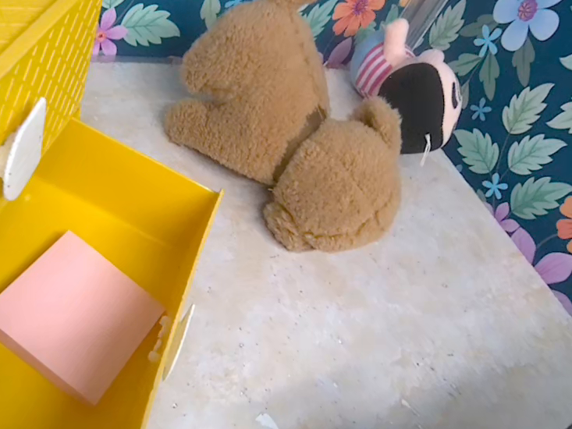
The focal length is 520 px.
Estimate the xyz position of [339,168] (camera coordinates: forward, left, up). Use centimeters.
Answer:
(47.2, -4.2, 3.5)

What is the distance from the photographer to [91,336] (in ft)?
0.905

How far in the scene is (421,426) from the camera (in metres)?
0.468

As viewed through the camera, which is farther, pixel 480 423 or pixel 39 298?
pixel 480 423

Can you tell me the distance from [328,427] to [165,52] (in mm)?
464

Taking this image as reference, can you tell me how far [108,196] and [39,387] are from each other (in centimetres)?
12.4

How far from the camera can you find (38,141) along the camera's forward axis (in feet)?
0.718

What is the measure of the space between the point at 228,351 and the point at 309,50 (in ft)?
0.877

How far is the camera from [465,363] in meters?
0.547

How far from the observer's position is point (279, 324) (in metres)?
0.465

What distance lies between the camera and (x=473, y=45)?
2.705 feet

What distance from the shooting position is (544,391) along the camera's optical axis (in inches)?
22.71

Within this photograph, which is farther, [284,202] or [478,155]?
[478,155]

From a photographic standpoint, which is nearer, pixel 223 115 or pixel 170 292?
pixel 170 292

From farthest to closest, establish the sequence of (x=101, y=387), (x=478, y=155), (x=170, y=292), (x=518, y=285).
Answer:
(x=478, y=155)
(x=518, y=285)
(x=170, y=292)
(x=101, y=387)

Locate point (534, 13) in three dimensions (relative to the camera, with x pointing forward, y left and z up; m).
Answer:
(0.760, -0.312, 0.237)

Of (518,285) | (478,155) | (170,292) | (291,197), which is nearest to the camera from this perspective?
(170,292)

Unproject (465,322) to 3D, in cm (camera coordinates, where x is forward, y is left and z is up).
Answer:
(58.8, -18.8, -11.3)

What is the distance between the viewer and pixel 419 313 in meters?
0.562

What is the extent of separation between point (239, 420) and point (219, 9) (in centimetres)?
47.3

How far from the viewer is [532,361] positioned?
1.962ft

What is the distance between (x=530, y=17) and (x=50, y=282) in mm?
710

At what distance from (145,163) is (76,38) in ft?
0.278
